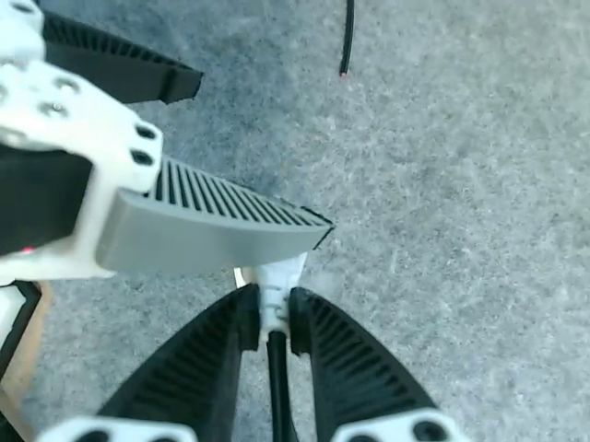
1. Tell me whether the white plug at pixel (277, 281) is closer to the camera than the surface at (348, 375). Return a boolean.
False
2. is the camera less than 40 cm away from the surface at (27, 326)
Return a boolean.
True
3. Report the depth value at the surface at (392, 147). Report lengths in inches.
9.5 in
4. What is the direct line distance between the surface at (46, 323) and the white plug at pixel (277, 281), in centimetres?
14.2 cm
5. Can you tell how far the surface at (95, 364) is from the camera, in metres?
0.210 m
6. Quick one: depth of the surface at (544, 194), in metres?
0.250 m
